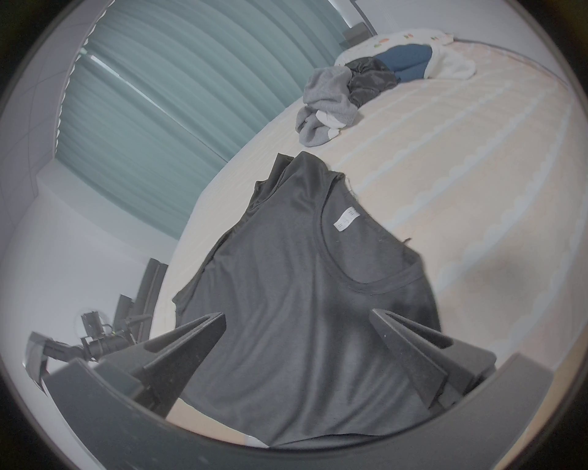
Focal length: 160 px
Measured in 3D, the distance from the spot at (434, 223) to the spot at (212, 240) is 54 centimetres.
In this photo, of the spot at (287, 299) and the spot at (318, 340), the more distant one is the spot at (287, 299).
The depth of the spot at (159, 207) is 178 centimetres.
